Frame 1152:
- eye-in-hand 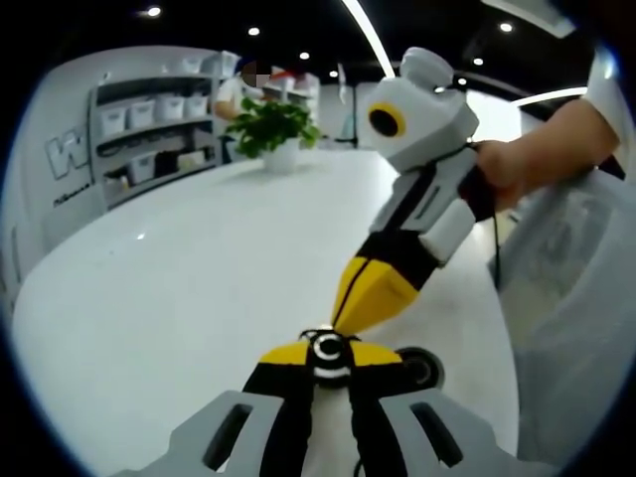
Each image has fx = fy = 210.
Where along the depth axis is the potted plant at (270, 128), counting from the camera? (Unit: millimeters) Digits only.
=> 633
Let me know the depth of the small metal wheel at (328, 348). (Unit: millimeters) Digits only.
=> 121
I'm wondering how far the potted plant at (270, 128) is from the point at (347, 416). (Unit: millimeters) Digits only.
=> 762
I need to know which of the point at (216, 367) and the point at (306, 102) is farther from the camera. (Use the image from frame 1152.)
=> point at (306, 102)
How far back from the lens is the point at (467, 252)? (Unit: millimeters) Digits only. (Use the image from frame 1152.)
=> 248
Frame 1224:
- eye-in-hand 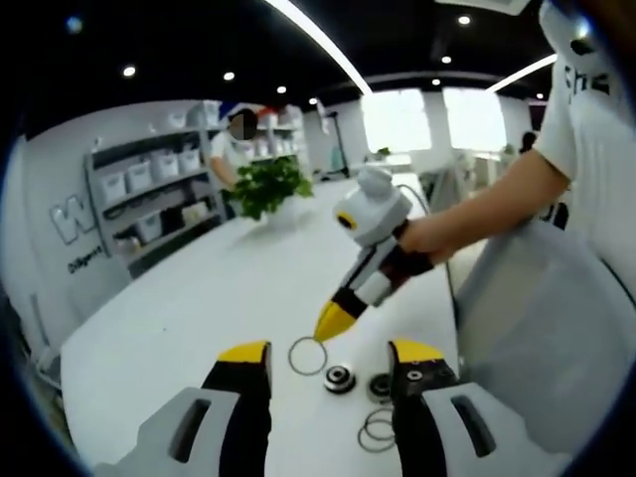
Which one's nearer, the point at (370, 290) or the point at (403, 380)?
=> point at (403, 380)
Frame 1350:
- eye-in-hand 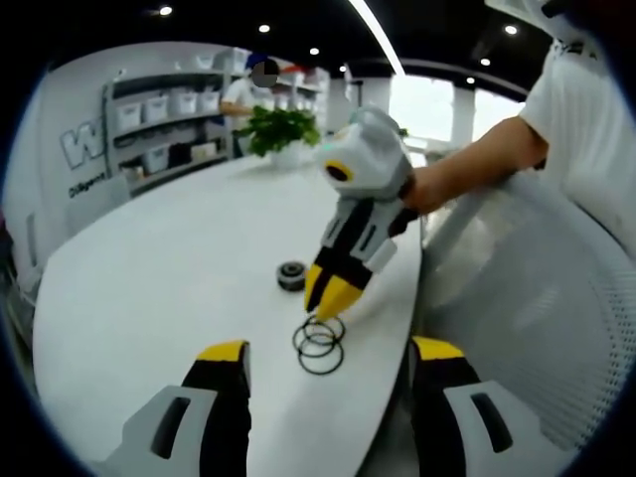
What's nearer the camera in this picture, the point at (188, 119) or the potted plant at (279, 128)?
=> potted plant at (279, 128)
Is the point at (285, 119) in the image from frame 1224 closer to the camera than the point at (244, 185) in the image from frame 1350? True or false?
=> False.
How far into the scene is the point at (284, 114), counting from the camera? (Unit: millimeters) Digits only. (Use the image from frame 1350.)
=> 748
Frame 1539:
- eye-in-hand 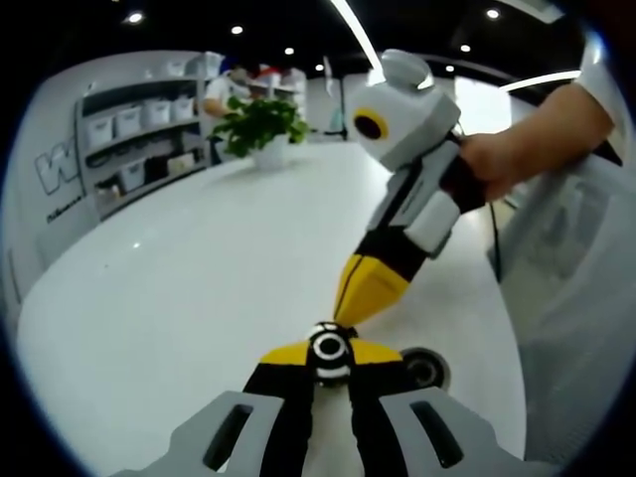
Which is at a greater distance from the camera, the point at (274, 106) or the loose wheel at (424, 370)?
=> point at (274, 106)
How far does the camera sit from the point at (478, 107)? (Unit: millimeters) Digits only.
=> 3128
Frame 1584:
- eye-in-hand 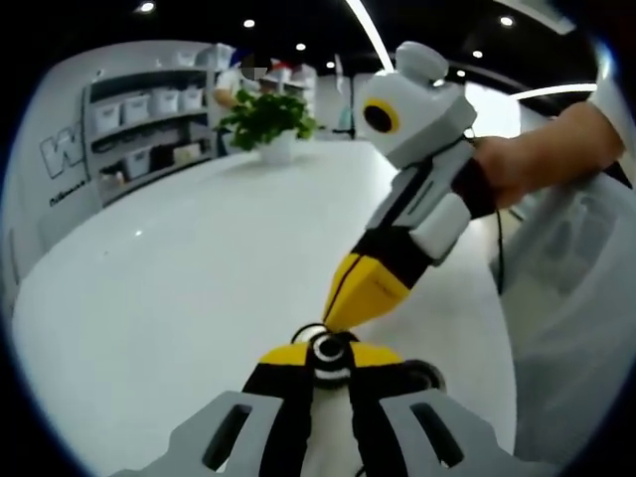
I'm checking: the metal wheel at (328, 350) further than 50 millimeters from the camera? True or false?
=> True.
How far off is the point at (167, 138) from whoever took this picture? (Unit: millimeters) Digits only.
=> 1792
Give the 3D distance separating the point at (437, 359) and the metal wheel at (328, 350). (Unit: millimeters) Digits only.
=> 83
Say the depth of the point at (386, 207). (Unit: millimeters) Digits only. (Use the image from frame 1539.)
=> 152
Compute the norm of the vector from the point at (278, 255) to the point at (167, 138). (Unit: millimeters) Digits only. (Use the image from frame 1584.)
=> 2739
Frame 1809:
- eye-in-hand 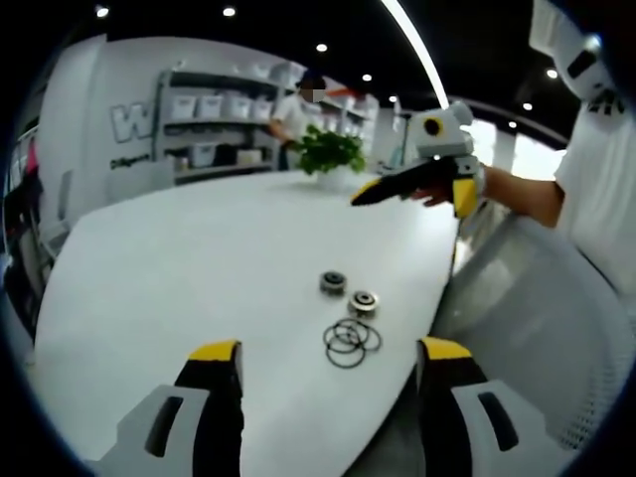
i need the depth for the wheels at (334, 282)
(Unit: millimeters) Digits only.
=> 301
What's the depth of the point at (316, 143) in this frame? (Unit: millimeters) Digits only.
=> 849
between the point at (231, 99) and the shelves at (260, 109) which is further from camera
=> shelves at (260, 109)
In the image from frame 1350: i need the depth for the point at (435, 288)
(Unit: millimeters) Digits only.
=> 271
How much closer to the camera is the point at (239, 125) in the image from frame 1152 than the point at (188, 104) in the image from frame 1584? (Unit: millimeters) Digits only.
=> 828
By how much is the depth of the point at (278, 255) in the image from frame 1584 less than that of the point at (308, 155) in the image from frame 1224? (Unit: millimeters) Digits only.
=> 4842
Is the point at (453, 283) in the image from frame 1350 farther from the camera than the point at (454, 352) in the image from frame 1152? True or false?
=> True.
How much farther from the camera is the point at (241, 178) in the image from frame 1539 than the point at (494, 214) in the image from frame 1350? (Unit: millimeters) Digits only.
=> 446
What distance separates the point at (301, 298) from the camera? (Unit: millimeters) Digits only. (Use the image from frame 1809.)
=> 290
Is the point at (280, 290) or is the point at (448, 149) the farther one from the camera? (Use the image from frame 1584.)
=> point at (280, 290)
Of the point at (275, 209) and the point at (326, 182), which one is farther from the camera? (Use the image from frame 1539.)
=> point at (326, 182)
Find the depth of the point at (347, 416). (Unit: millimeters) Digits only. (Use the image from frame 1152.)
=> 94
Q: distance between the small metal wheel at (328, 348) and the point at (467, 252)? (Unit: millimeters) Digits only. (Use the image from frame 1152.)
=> 241
